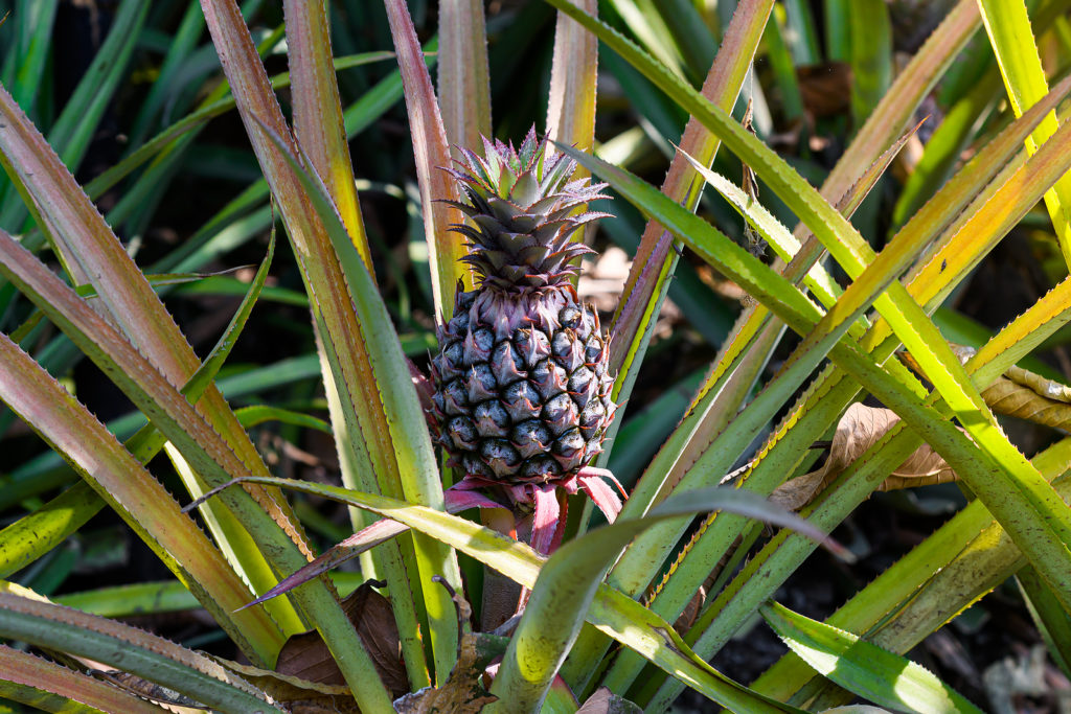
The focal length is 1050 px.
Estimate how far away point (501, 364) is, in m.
0.618
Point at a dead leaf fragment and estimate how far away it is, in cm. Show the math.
Pixel: (851, 448)
Edges: (774, 489), (929, 446)
Size in pixels = sqrt((929 - 774)^2 + (489 - 446)^2) = 161 px
Real size ≈ 10.3 cm
Depth = focal length * real size / size in pixels = 1050 * 10.3 / 161 = 67.2 cm
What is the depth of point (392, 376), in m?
0.561
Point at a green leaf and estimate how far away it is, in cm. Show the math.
Pixel: (400, 422)
Edges: (263, 128), (451, 667)
Size in pixels = sqrt((451 - 263)^2 + (667 - 128)^2) = 571 px
Real size ≈ 31.0 cm
Depth = focal length * real size / size in pixels = 1050 * 31.0 / 571 = 57.0 cm
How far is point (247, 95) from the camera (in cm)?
65.7
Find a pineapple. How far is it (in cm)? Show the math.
Pixel: (522, 326)
Edges: (522, 484), (528, 134)
Size in pixels = sqrt((528 - 522)^2 + (484 - 134)^2) = 350 px
Real size ≈ 21.0 cm
Depth = focal length * real size / size in pixels = 1050 * 21.0 / 350 = 63.0 cm
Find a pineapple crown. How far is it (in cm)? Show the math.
Pixel: (523, 212)
Edges: (501, 141), (540, 286)
Size in pixels = sqrt((540 - 501)^2 + (286 - 141)^2) = 150 px
Real size ≈ 9.1 cm
Depth = focal length * real size / size in pixels = 1050 * 9.1 / 150 = 63.7 cm
